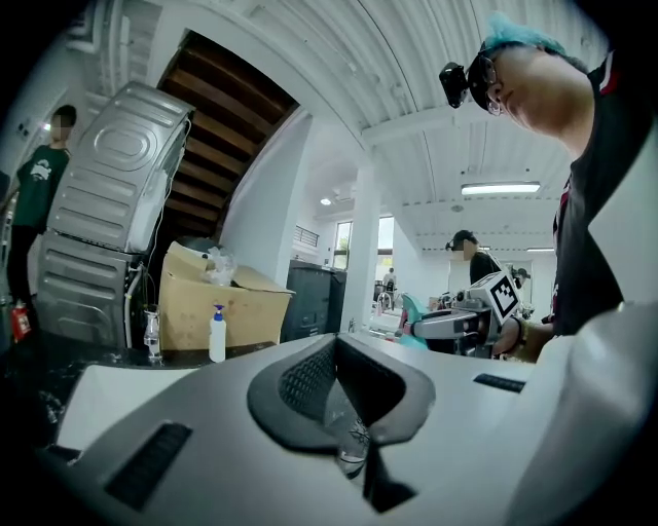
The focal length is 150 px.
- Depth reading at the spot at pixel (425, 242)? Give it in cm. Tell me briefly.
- 453 centimeters.
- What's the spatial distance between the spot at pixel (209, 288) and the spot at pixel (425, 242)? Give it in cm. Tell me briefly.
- roughly 538 centimeters
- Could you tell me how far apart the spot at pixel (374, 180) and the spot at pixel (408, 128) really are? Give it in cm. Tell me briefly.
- roughly 68 centimeters
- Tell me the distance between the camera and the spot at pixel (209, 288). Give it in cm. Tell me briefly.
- Roughly 48 centimeters.
